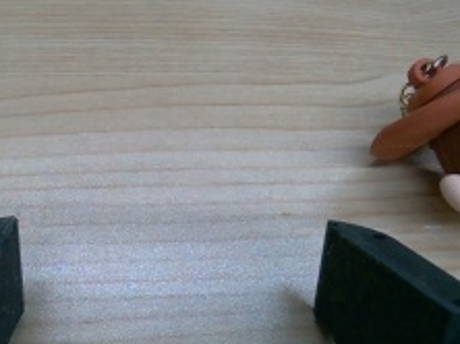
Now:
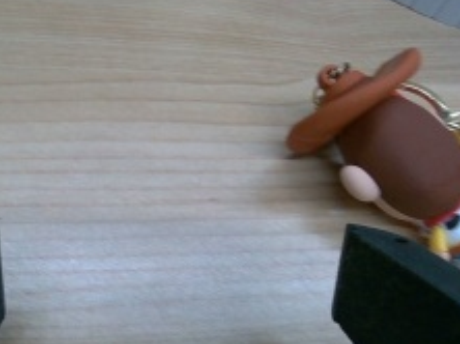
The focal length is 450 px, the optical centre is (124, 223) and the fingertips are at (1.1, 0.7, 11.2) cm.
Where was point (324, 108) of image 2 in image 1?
[420, 110]
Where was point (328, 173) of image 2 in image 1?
[420, 182]
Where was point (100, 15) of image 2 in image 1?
[154, 15]
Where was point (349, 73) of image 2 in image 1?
[446, 68]
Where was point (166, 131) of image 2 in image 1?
[231, 139]
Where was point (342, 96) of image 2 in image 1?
[443, 95]
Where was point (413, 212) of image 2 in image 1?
out of view
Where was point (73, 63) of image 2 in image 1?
[128, 67]
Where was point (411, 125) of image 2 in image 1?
out of view
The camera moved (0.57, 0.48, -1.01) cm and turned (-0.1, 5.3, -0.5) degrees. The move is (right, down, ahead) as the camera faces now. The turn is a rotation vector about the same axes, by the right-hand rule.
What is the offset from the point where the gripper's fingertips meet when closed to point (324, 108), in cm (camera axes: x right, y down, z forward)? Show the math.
Match in image 1: (420, 110)
Lens distortion: small
With the camera's turn undone = (420, 110) rotated by (0.1, -5.3, 0.5) degrees = (365, 118)
Shift in x = 365 - 324 = 41 px
Pixels from centre = 365 - 124 = 241 px
Depth = (focal length × move right - pixels from centre × move ahead) / shift = (450 × 0.57 - 241 × (-1.01)) / 41 = (256.5 - (-243.41)) / 41 = 499.91 / 41 = 12.2 cm
Right of the camera = (x - centre x) × depth / focal length = (324 - 124) × 12.2 / 450 = 5.4 cm
Down from the camera = (y - centre y) × depth / focal length = (108 - 223) × 12.2 / 450 = -3.1 cm
Offset = (right, down, depth) - fingertips = (5.4, -3.1, 12.2) - (1.1, 0.7, 11.2) = (4.3, -3.8, 1.0) cm
Would closing now pinch that exact spot? no
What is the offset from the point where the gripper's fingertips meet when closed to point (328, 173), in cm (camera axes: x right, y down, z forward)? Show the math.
Match in image 1: (420, 182)
Lens distortion: small
With the camera's turn undone = (420, 182) rotated by (0.1, -5.3, 0.5) degrees = (364, 186)
Shift in x = 364 - 328 = 36 px
Pixels from centre = 364 - 124 = 240 px
Depth = (focal length × move right - pixels from centre × move ahead) / shift = (450 × 0.57 - 240 × (-1.01)) / 36 = (256.5 - (-242.4)) / 36 = 498.9 / 36 = 13.9 cm
Right of the camera = (x - centre x) × depth / focal length = (328 - 124) × 13.9 / 450 = 6.3 cm
Down from the camera = (y - centre y) × depth / focal length = (173 - 223) × 13.9 / 450 = -1.5 cm
Offset = (right, down, depth) - fingertips = (6.3, -1.5, 13.9) - (1.1, 0.7, 11.2) = (5.2, -2.2, 2.7) cm
Would closing now pinch that exact spot? no
